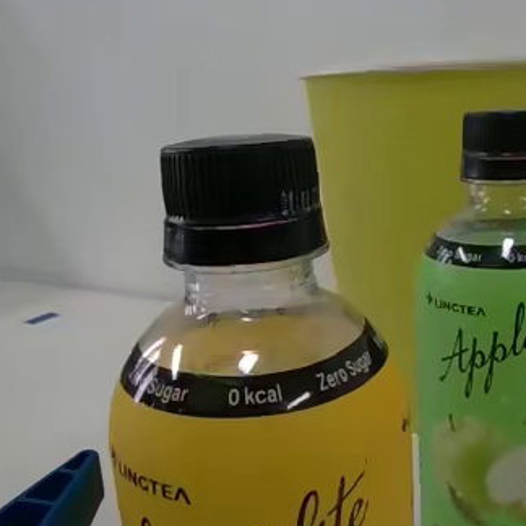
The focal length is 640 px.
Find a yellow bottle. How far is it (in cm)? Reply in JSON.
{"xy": [262, 461], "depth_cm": 10.7}
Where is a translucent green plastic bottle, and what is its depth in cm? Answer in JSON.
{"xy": [510, 314], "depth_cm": 19.2}
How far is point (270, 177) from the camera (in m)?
0.11
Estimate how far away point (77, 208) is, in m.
0.75
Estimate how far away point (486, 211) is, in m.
0.21
